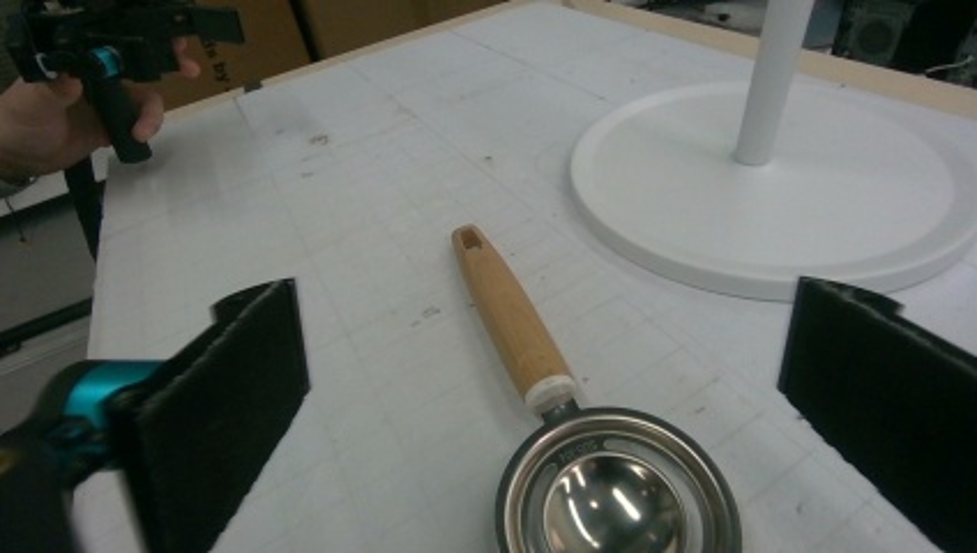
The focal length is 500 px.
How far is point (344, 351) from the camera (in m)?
0.24
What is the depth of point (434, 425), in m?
0.20
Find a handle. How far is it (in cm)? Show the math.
Position in the image: (510, 316)
Edge pixels: (481, 322), (526, 297)
Span in pixels = sqrt((526 - 481)^2 + (322 - 297)^2) = 51 px
True span: about 2.2 cm
Distance = focal length * true span / span in pixels = 500 * 2.2 / 51 = 21.6 cm
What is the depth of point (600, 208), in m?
0.27
